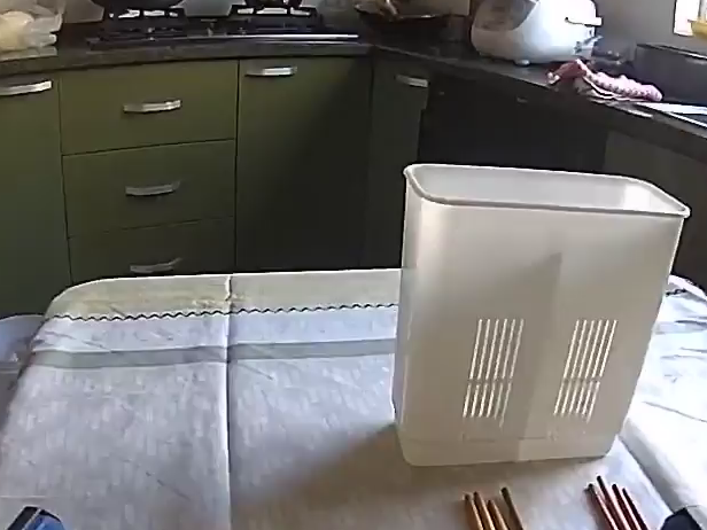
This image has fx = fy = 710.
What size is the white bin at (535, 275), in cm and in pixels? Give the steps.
Actual span ≈ 16.4 cm
Edges: (531, 459), (548, 171)
Span in pixels = √((548 − 531)² + (459 − 171)²) = 289 px
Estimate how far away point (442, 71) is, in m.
1.625
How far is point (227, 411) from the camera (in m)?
0.430
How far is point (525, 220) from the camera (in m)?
0.323
